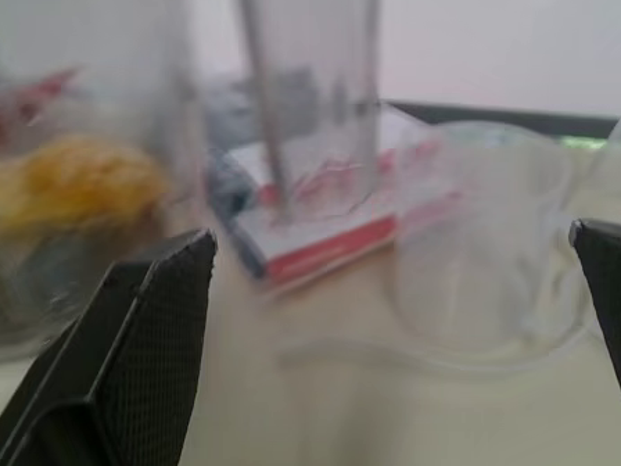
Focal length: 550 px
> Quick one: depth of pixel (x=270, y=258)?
~35.7 cm.
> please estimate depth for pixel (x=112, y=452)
~6.2 cm.
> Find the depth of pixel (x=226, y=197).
~38.9 cm.
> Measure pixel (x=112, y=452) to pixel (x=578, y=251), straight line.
~8.4 cm.
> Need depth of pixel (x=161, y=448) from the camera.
~7.3 cm.
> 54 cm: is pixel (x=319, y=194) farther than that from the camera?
No.
